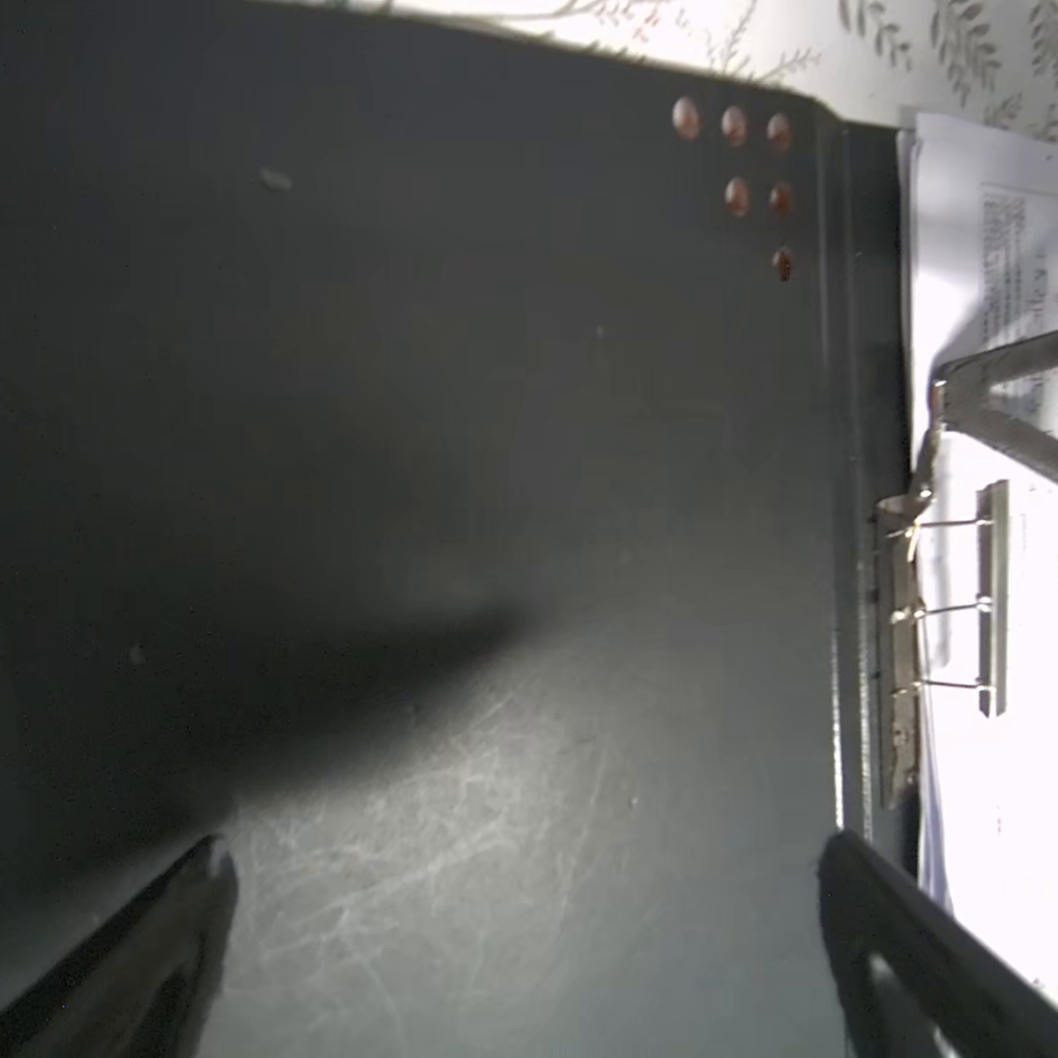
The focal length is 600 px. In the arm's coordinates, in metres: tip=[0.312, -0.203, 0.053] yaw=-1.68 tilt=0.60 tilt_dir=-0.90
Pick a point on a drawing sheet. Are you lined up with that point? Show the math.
Drawing sheet: pixel (1051, 236)
Spot straight below the gripper: (448, 777)
Offset right in the picture ~ 0.230 m
Offset up in the picture ~ 0.143 m
Picture right, in the arm's axes = (cos(yaw), sin(yaw)) = (cos(-1.68), sin(-1.68)) = (-0.109, -0.994)
Picture up, in the arm's axes = (-sin(yaw), cos(yaw)) = (0.994, -0.109)
Move = offset right * picture right + offset up * picture up = 0.230 * (-0.109, -0.994) + 0.143 * (0.994, -0.109) = (0.117, -0.244) m
New position = tip + move = (0.312, -0.203) + (0.117, -0.244) = (0.429, -0.447) m
Distance to move = sqrt(0.117**2 + (-0.244)**2) = 0.271 m
Lined up (within 0.02 m)? 0.271 >= 0.02, so no
